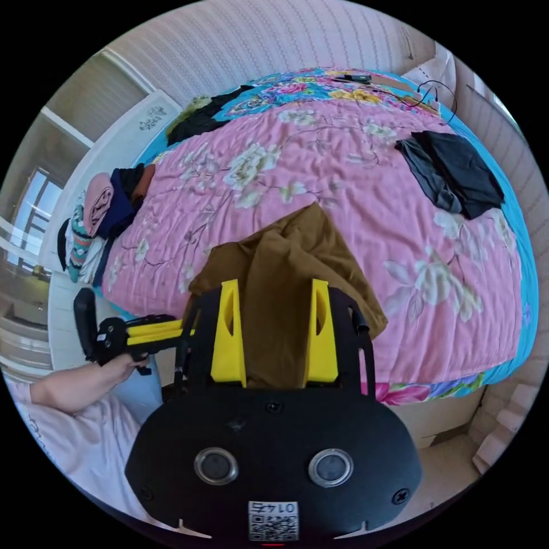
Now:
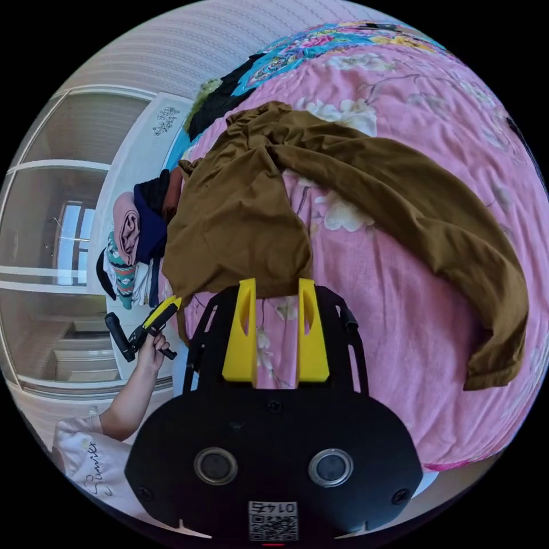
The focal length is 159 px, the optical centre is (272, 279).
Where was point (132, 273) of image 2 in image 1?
[88, 245]
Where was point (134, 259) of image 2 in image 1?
[95, 232]
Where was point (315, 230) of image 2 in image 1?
[230, 210]
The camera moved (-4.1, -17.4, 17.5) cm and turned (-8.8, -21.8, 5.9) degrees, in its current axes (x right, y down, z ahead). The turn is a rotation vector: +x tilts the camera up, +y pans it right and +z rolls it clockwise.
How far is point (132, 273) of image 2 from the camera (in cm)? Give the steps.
In image 1: (88, 245)
Lens distortion: too large to triangulate
Depth ≈ 70.0 cm
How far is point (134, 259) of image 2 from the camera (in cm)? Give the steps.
In image 1: (95, 232)
Lens distortion: too large to triangulate
Depth ≈ 61.8 cm
